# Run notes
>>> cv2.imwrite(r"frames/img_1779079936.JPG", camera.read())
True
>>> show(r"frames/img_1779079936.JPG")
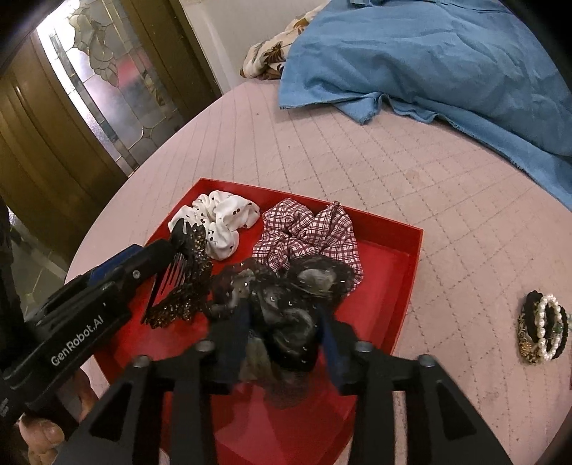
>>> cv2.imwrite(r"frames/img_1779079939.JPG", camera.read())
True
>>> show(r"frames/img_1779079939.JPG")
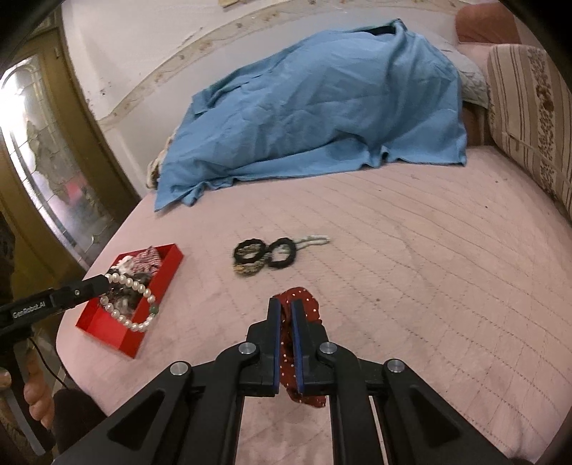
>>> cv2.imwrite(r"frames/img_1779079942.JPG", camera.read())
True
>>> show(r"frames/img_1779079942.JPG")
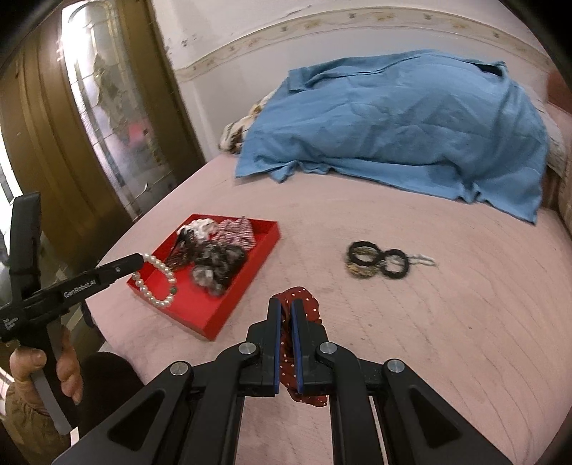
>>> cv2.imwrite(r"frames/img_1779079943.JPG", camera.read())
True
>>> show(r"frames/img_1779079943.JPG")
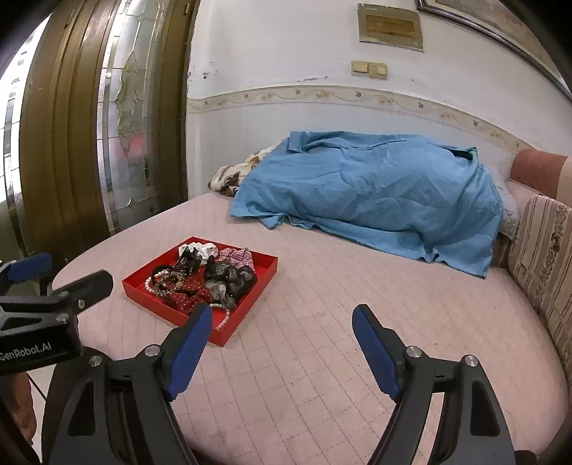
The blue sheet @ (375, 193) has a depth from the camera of 63 cm.
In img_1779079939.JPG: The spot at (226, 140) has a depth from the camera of 56 cm.
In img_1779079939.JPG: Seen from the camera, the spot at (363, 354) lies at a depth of 19 cm.
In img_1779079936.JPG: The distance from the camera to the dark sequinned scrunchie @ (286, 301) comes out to 11 cm.
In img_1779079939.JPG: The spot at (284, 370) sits 10 cm from the camera.
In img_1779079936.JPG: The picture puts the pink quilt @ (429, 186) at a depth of 20 cm.
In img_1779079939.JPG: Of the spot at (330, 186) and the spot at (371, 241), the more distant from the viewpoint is the spot at (330, 186).
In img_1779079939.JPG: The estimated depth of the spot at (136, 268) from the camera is 40 cm.
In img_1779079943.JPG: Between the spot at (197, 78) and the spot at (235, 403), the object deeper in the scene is the spot at (197, 78).
